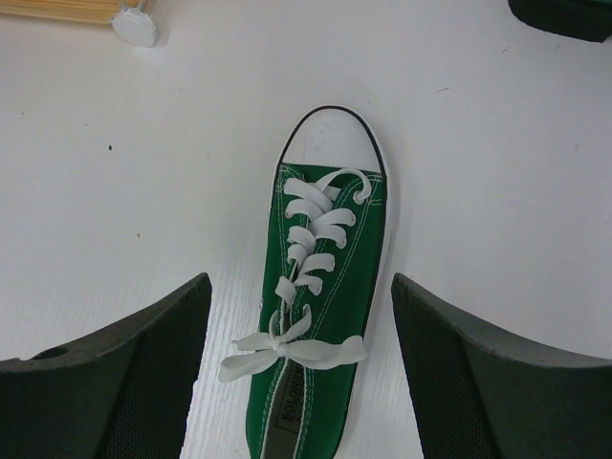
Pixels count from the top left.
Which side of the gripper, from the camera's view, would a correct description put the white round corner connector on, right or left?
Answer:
left
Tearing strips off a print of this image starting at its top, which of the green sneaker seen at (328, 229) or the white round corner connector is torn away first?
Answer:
the white round corner connector
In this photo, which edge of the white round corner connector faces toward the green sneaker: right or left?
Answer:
right
